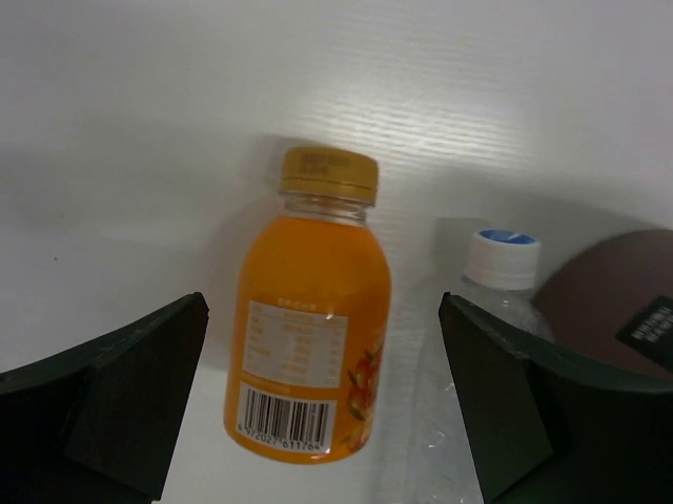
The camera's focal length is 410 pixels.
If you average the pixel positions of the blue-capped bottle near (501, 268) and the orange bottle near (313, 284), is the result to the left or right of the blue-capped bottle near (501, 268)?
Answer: left
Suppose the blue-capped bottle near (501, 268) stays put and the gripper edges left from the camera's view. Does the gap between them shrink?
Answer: no
